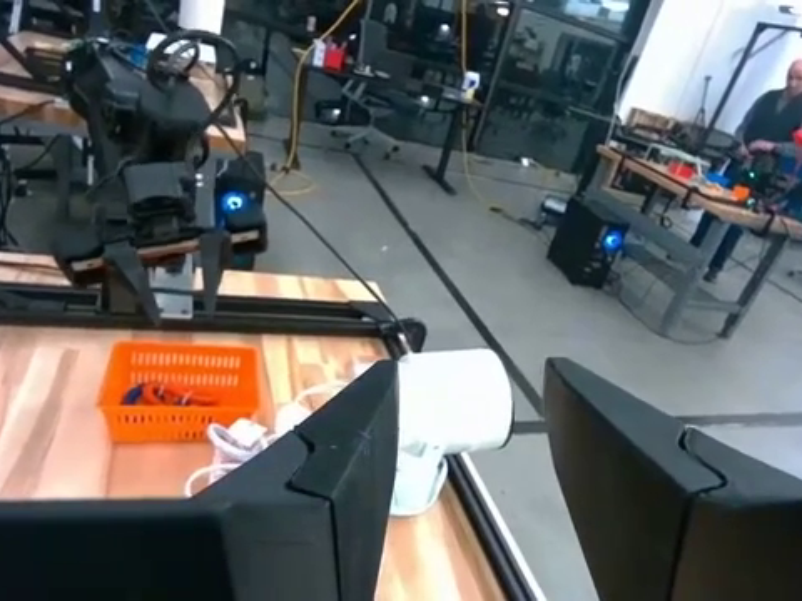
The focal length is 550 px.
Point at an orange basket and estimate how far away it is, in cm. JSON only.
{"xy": [213, 369], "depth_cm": 64.6}
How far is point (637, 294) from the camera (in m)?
3.467
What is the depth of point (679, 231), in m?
3.428
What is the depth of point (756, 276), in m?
3.245
